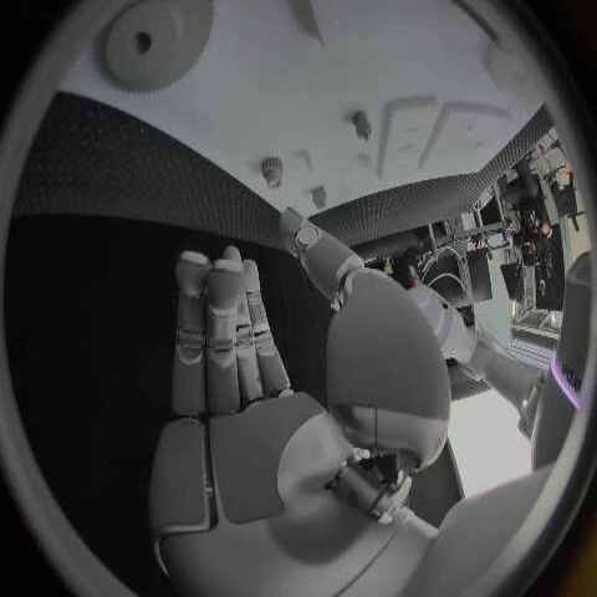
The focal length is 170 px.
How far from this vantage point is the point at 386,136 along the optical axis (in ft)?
0.41

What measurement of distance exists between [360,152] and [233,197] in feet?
0.53

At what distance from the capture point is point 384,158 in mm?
157

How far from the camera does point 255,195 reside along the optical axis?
0.21 m

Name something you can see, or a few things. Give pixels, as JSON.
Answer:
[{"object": "toothed gear", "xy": [156, 37]}]

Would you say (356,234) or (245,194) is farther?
(356,234)

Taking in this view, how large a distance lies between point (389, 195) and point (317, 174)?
0.612 ft

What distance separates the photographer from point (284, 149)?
13.9 cm

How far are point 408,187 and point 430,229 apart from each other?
1.01 metres

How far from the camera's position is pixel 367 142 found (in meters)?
0.14

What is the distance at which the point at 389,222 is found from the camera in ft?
1.45

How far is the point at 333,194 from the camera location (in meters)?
0.24

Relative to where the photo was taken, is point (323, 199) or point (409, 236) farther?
point (409, 236)

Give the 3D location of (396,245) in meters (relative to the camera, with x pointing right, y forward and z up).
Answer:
(0.847, 1.211, 0.344)

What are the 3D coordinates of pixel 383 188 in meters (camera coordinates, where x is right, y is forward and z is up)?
(0.155, 0.241, 0.151)

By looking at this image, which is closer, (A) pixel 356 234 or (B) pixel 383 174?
(B) pixel 383 174

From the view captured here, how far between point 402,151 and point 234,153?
0.607ft

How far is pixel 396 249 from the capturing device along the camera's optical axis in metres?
1.27
